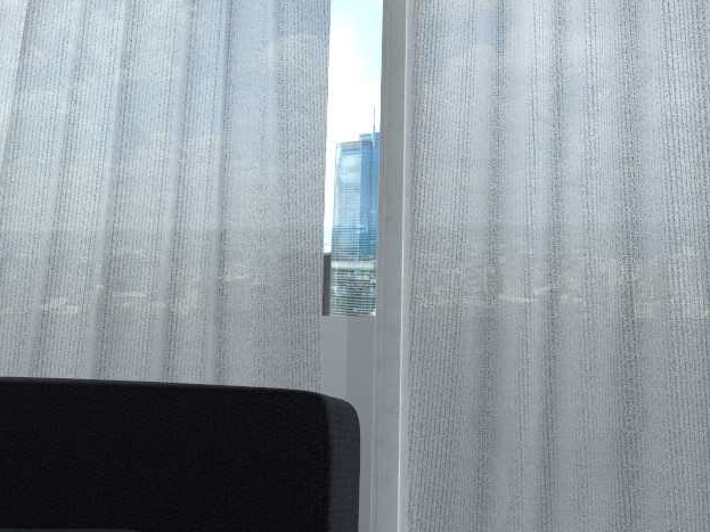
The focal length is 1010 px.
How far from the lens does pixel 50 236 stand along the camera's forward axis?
6.92 feet

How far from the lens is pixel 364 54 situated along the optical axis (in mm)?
2165

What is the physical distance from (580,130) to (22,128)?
3.89ft

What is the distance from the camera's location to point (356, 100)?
2147mm

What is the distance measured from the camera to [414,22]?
1.98m

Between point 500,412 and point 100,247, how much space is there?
0.90 m

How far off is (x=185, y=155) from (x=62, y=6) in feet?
1.71

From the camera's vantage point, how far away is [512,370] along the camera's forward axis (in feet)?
5.97

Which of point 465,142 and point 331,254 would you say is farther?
point 331,254

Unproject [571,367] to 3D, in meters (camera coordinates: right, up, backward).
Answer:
(0.37, -0.17, -1.81)

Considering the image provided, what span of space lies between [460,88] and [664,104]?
1.23 ft

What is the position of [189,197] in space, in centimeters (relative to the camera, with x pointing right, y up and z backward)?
(-34, 14, -207)

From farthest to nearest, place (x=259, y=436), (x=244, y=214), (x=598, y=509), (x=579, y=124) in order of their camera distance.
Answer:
(x=244, y=214) → (x=579, y=124) → (x=598, y=509) → (x=259, y=436)

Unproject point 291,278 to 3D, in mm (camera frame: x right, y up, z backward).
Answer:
(-126, -24, -1984)

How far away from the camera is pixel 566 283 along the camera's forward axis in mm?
1819

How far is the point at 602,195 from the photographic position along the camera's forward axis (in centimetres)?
186

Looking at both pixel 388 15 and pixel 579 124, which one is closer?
pixel 579 124

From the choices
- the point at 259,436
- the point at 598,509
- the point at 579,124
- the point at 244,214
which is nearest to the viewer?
the point at 259,436

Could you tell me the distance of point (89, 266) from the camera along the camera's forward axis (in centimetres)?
213

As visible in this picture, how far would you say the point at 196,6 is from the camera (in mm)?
2144

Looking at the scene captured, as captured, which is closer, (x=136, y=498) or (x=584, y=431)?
(x=136, y=498)

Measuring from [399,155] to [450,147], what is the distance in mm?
156

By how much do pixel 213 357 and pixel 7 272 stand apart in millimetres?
516
